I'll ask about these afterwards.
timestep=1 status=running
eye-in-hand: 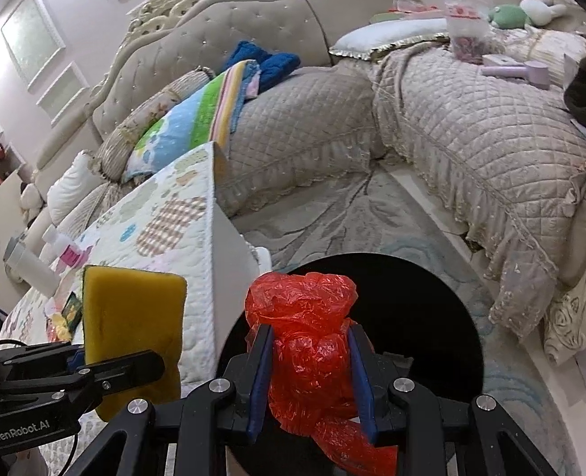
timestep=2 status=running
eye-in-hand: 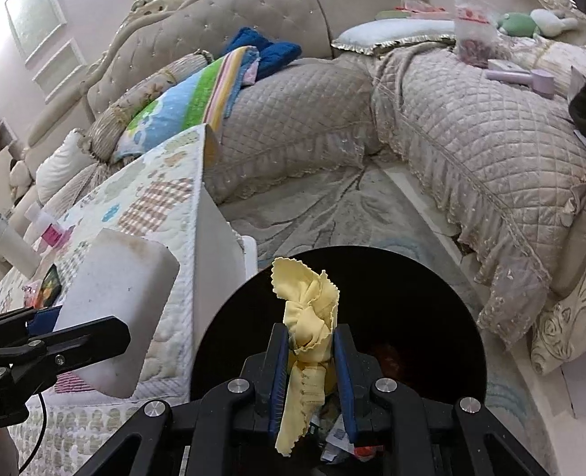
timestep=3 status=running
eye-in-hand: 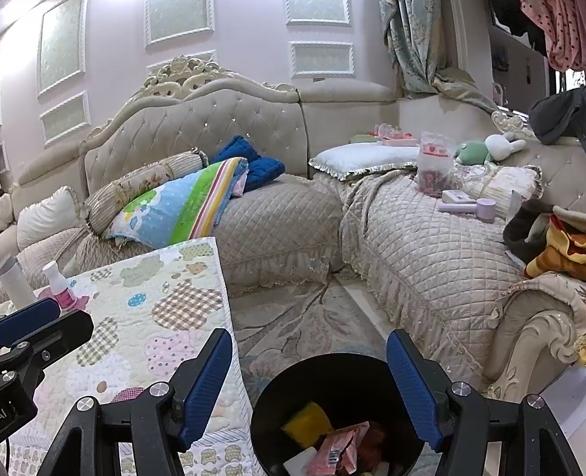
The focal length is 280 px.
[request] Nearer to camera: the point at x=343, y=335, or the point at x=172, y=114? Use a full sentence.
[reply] Of the point at x=343, y=335 and the point at x=172, y=114, the one in front from the camera's view is the point at x=343, y=335.
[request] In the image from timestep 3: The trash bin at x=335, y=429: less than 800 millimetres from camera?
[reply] Yes
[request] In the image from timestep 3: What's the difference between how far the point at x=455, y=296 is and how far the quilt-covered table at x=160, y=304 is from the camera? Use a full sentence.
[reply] The front-to-back separation from the quilt-covered table at x=160, y=304 back to the point at x=455, y=296 is 145 millimetres.
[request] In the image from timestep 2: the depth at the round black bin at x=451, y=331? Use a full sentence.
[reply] Measured from the camera, the round black bin at x=451, y=331 is 162 millimetres away.
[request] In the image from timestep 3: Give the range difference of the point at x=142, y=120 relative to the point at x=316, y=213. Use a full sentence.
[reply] Compared with the point at x=316, y=213, the point at x=142, y=120 is farther from the lens by 206 millimetres.
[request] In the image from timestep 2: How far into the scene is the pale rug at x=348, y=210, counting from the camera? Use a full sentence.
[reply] The distance from the camera to the pale rug at x=348, y=210 is 925 millimetres.
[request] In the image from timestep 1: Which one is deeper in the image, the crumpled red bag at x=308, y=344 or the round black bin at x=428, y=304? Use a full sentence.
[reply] Measured from the camera, the farther of the round black bin at x=428, y=304 and the crumpled red bag at x=308, y=344 is the round black bin.
